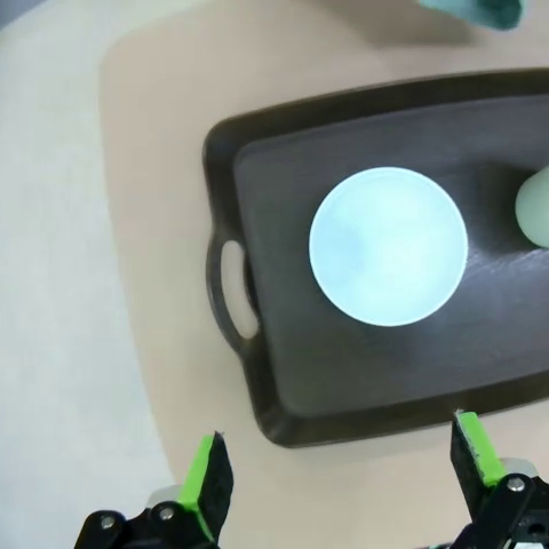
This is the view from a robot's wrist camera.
Were the dark tray at (x=539, y=323) exchanged with an item placed at the very middle of the picture, in which direction, right or left, would the item be carried? right
A card covers exactly one half of the image, left or right. Which half must it be if the matt pale blue bowl at (x=387, y=233) is hidden? right
Is the horizontal gap from the matt pale blue bowl at (x=387, y=233) to the left edge bigger than half the image width? yes
